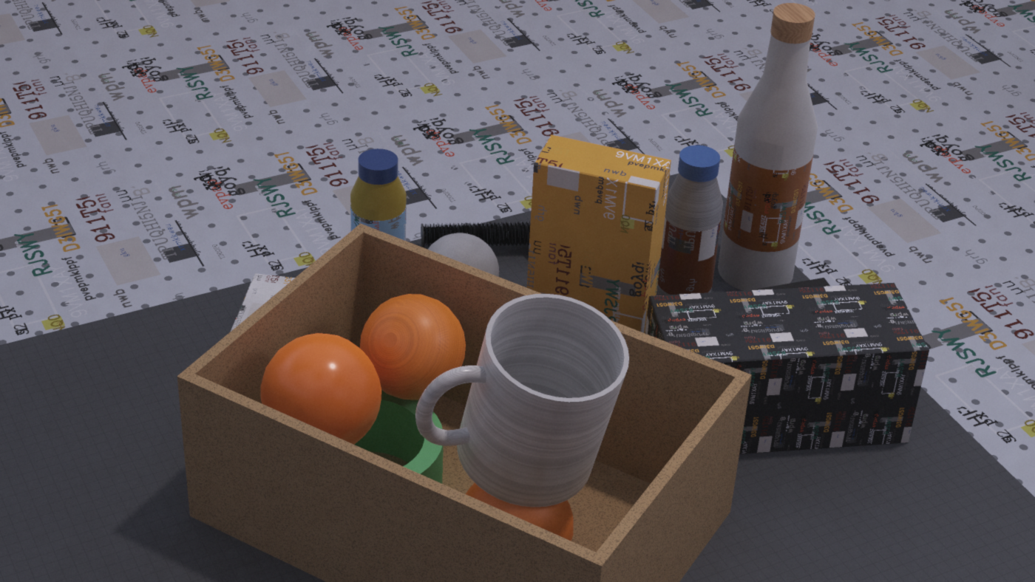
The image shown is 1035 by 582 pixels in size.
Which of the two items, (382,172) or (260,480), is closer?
(260,480)

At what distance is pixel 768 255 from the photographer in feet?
4.589

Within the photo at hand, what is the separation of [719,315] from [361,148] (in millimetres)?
1573

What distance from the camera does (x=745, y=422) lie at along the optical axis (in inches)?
49.24

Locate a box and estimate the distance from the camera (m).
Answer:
(808,360), 1.224 m

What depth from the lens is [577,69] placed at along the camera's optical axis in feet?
9.795

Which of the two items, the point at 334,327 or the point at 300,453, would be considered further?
the point at 334,327

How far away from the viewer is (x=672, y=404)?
118.8 cm

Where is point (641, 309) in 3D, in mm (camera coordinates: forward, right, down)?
(1290, 88, 13)

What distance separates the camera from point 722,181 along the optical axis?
2734 mm

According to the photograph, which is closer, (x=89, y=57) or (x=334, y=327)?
(x=334, y=327)

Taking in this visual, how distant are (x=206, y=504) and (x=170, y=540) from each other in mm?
33

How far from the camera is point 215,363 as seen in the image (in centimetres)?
114.4

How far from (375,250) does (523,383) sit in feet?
0.559

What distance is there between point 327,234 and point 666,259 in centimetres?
126.6

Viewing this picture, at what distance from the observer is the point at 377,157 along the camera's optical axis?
136.5 cm

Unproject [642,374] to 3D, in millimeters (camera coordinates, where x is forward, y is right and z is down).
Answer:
(1188, 82, 54)

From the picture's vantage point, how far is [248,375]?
46.67 inches
